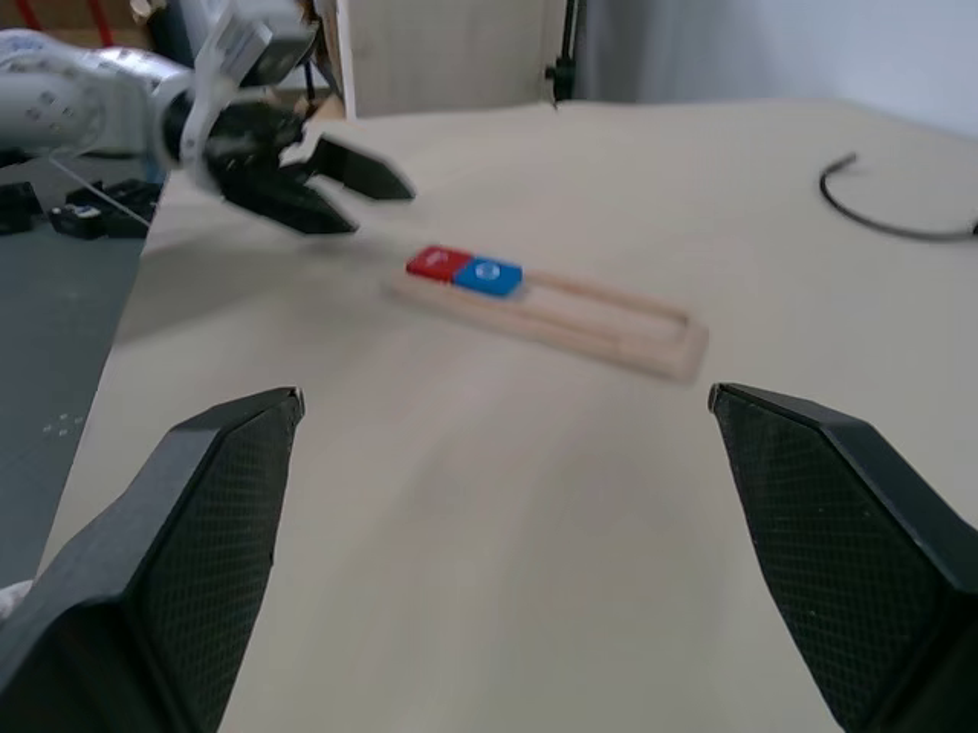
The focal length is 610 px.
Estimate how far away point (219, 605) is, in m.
0.068
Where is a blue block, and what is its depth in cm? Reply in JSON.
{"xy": [486, 275], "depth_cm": 34.2}
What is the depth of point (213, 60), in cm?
31.8
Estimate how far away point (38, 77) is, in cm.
32.6
